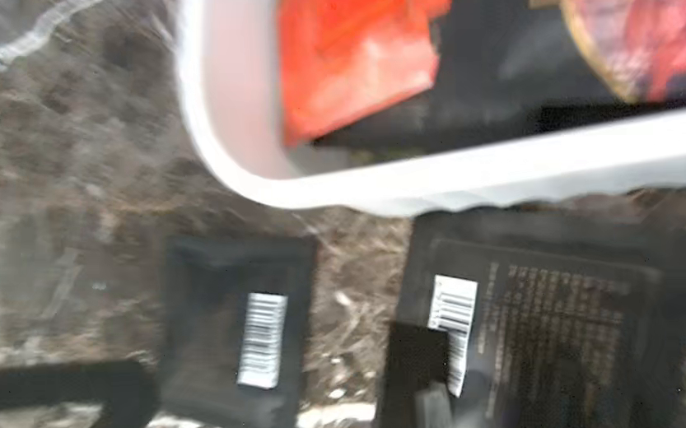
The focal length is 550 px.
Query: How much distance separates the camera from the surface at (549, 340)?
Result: 6.5 in
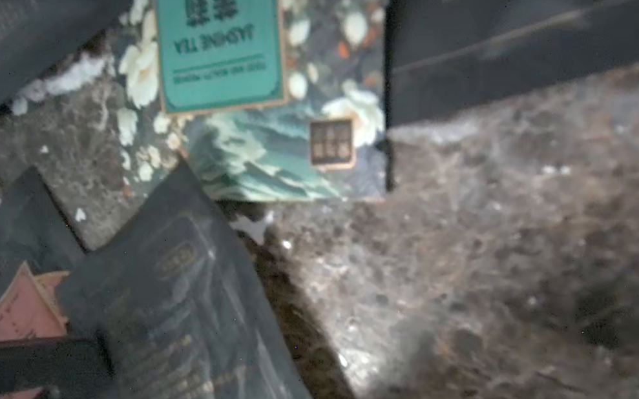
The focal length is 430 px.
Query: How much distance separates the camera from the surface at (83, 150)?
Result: 5.3 in
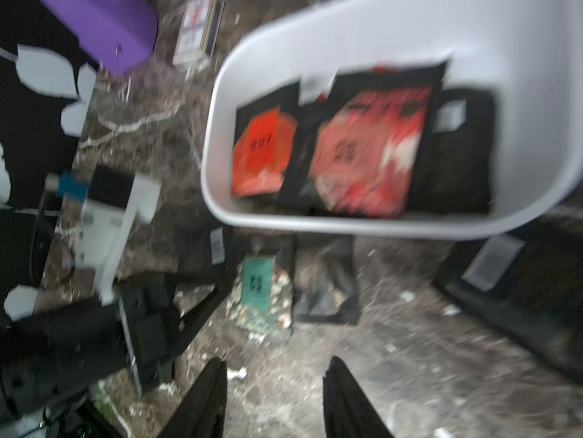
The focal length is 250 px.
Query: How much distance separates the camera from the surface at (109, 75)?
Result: 17.8 in
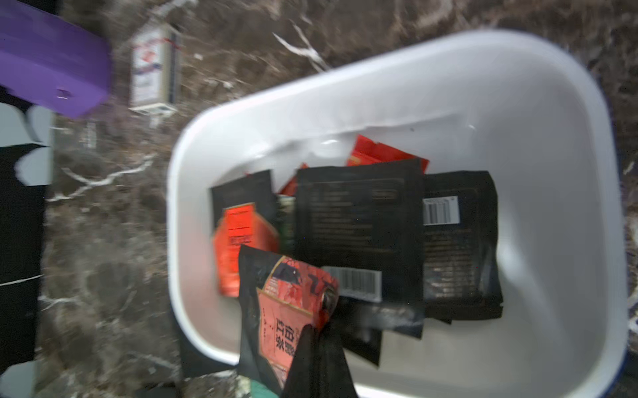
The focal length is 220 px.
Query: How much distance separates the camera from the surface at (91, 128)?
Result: 13.8 in
